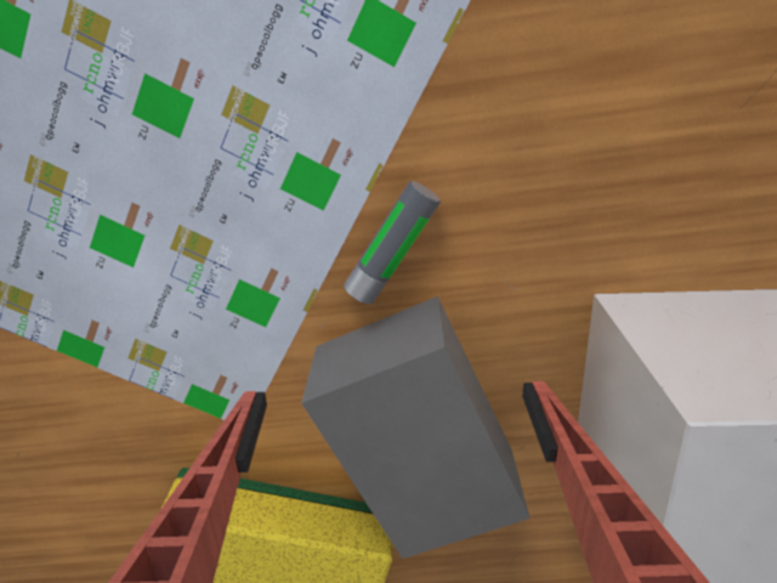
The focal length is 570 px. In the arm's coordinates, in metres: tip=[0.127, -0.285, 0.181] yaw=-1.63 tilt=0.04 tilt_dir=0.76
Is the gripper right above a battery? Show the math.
Battery: at (391, 242)
Going straight down, the gripper lands at: (396, 263)
Offset right in the image ~ -0.002 m
Offset up in the image ~ 0.009 m
Image right, in the arm's axes = (cos(yaw), sin(yaw)) = (cos(-1.63), sin(-1.63)) = (-0.059, -0.998)
Image up, in the arm's axes = (-sin(yaw), cos(yaw)) = (0.998, -0.059)
Move = offset right * image right + offset up * image up = -0.002 * (-0.059, -0.998) + 0.009 * (0.998, -0.059) = (0.009, 0.001) m
New position = tip + move = (0.127, -0.285) + (0.009, 0.001) = (0.136, -0.284) m
Distance to move = sqrt(0.009**2 + 0.001**2) = 0.009 m
Lined up (within 0.02 m)? 0.009 < 0.02, so yes
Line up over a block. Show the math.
Block: at (415, 430)
Going straight down, the gripper lands at: (396, 263)
Offset right in the image ~ 0.005 m
Offset up in the image ~ -0.058 m
Image right, in the arm's axes = (cos(yaw), sin(yaw)) = (cos(-1.63), sin(-1.63)) = (-0.059, -0.998)
Image up, in the arm's axes = (-sin(yaw), cos(yaw)) = (0.998, -0.059)
Move = offset right * image right + offset up * image up = 0.005 * (-0.059, -0.998) + (-0.058) * (0.998, -0.059) = (-0.058, -0.002) m
New position = tip + move = (0.127, -0.285) + (-0.058, -0.002) = (0.069, -0.287) m
Distance to move = sqrt((-0.058)**2 + (-0.002)**2) = 0.058 m
Lined up already (within 0.02 m)? 0.058 >= 0.02, so no
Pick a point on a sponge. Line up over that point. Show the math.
Sponge: at (299, 538)
Going straight down, the gripper lands at: (396, 263)
Offset right in the image ~ -0.048 m
Offset up in the image ~ -0.128 m
Image right, in the arm's axes = (cos(yaw), sin(yaw)) = (cos(-1.63), sin(-1.63)) = (-0.059, -0.998)
Image up, in the arm's axes = (-sin(yaw), cos(yaw)) = (0.998, -0.059)
Move = offset right * image right + offset up * image up = -0.048 * (-0.059, -0.998) + (-0.128) * (0.998, -0.059) = (-0.125, 0.055) m
New position = tip + move = (0.127, -0.285) + (-0.125, 0.055) = (0.002, -0.230) m
Distance to move = sqrt((-0.125)**2 + 0.055**2) = 0.137 m
Lined up already (within 0.02 m)? 0.137 >= 0.02, so no
